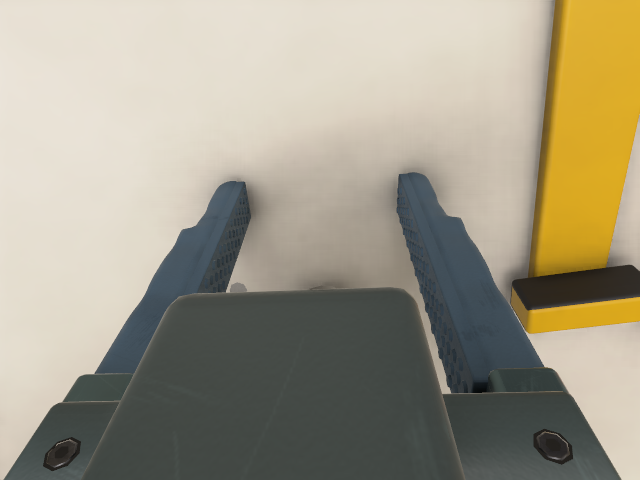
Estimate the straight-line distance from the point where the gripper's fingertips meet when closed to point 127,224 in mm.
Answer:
85

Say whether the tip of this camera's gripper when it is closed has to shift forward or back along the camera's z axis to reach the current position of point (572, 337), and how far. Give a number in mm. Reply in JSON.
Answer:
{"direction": "forward", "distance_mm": 39}

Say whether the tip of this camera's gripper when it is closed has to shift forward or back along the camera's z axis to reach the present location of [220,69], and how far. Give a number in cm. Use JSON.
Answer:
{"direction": "back", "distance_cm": 2.5}

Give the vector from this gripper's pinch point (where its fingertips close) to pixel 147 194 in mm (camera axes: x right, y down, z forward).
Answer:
(-72, -1, 1)

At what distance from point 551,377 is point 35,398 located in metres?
0.27

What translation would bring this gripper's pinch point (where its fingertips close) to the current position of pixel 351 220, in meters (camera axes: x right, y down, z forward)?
(0.012, 0.010, 0.006)

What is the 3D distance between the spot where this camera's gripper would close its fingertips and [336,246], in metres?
0.03

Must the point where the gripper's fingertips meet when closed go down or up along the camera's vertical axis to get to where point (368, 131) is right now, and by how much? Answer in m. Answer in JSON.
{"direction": "up", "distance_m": 0.023}

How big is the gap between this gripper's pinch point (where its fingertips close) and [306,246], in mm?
26

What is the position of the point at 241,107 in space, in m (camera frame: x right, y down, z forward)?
(-0.029, -0.048, 0.150)

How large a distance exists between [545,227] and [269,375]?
158mm

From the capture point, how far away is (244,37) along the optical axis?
138 millimetres

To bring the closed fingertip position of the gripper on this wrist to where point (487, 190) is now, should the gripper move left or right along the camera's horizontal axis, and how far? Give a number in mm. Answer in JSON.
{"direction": "right", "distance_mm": 67}

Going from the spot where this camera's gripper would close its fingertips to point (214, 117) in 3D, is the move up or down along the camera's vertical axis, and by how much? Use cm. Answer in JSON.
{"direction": "up", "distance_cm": 2.7}

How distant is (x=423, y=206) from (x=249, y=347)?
4.08 inches

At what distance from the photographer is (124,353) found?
0.09 metres

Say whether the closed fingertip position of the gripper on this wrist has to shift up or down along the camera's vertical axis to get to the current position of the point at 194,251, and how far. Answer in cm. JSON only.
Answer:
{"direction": "down", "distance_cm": 2.1}

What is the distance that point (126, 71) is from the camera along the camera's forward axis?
144mm

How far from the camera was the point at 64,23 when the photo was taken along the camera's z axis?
136mm

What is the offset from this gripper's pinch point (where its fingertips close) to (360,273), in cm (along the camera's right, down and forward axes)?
(1.8, 3.3, 2.0)
